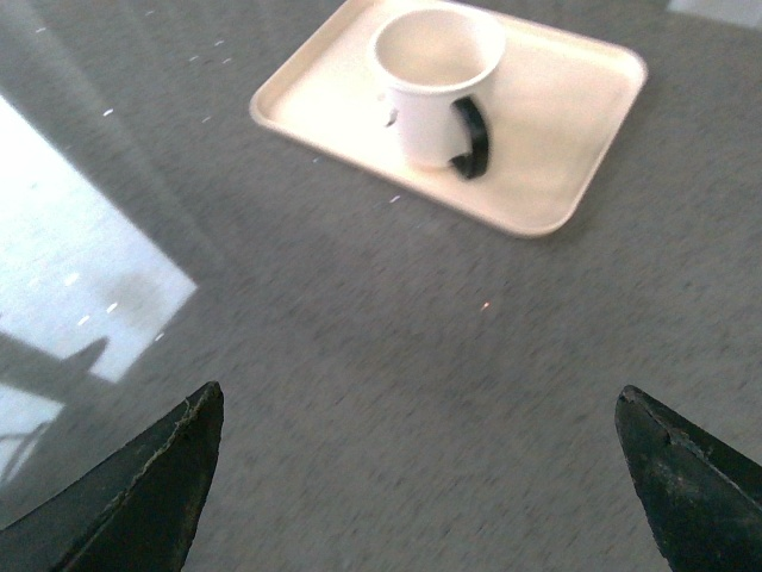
axial distance tip to the white cylindrical ceramic mug: 348 mm
fingertip-to-white cylindrical ceramic mug lateral offset: Right 34 mm
Hand cam up/down from the gripper's centerline for the white cylindrical ceramic mug: Up
